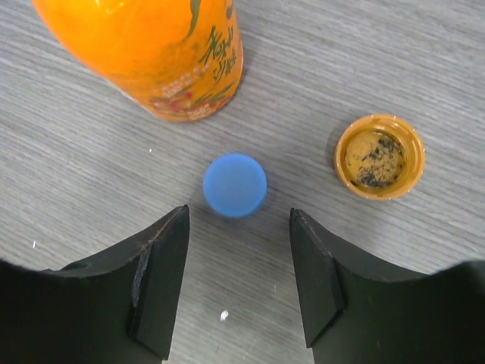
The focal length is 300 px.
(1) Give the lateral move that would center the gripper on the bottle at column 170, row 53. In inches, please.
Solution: left by 0.8 in
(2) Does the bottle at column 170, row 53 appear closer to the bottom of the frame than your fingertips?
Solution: no
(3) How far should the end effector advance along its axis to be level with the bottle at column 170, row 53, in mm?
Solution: about 8 mm
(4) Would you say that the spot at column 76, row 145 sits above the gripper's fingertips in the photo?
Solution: yes
